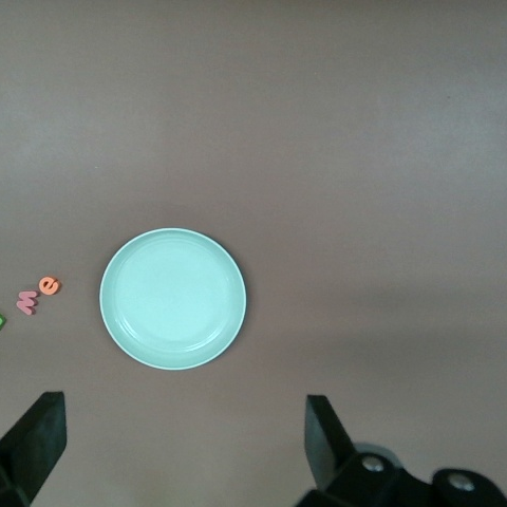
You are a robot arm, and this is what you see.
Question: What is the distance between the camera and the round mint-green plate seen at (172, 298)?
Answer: About 57.7 centimeters

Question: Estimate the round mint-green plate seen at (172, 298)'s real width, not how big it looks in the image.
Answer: About 19.9 centimeters

